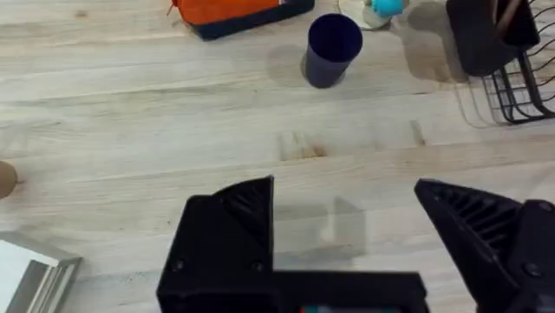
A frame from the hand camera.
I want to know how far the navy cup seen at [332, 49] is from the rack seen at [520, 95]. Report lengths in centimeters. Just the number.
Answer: 33.3
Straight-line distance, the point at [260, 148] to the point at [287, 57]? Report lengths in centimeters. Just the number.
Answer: 16.5
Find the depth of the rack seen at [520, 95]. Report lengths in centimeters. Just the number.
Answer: 53.5
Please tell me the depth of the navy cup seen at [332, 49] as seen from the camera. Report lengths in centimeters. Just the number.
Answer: 50.3
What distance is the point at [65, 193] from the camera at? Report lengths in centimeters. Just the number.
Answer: 47.4
